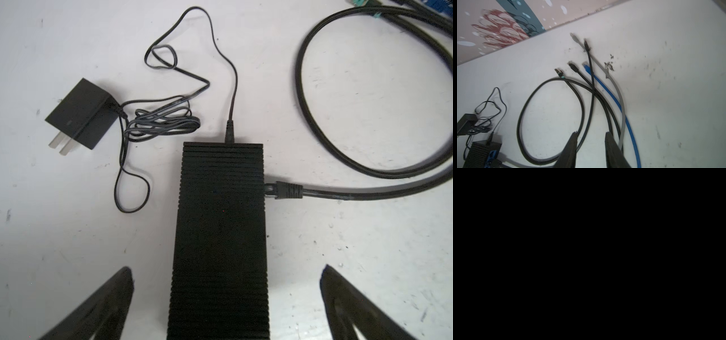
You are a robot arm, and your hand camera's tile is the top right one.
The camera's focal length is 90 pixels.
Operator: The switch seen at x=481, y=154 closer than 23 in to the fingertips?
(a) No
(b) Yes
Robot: (b) Yes
